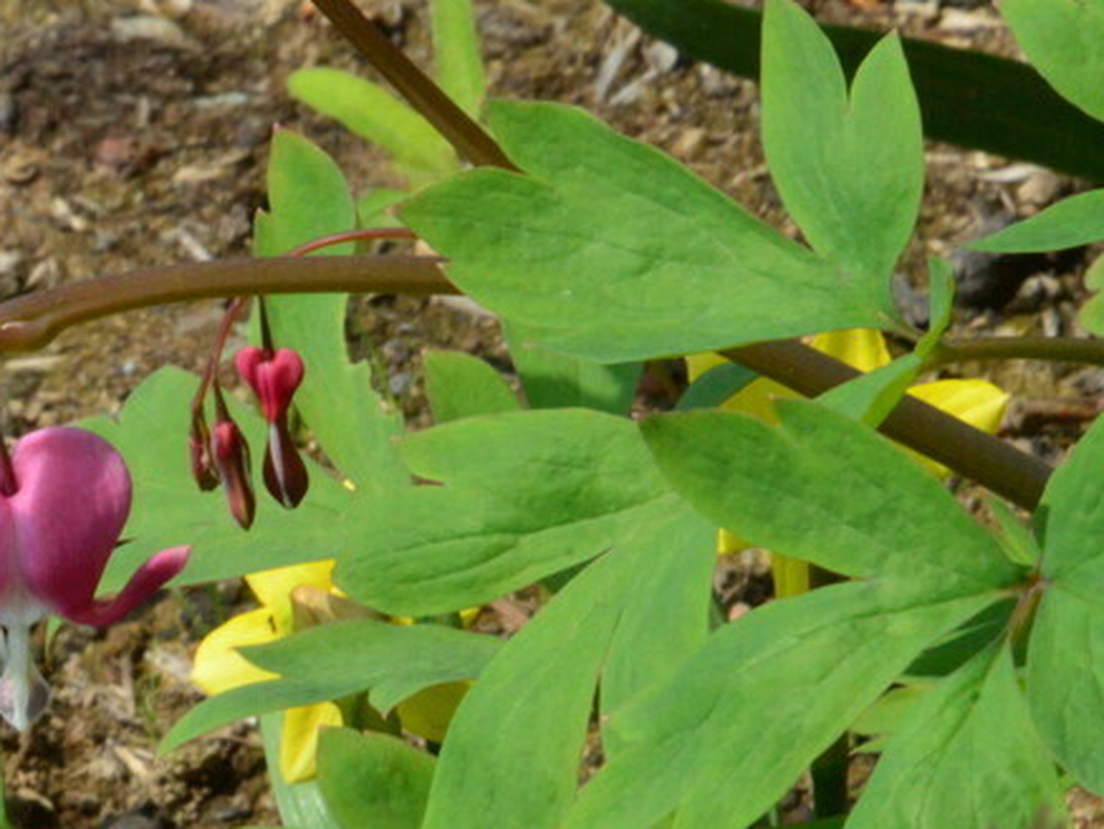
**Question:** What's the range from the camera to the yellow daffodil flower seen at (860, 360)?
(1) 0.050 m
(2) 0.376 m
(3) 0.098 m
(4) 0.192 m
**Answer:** 2

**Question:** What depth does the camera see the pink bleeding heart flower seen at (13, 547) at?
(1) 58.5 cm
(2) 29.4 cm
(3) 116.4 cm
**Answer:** 2

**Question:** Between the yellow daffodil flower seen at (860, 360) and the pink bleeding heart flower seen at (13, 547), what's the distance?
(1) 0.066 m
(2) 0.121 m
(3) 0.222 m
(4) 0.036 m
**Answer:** 2

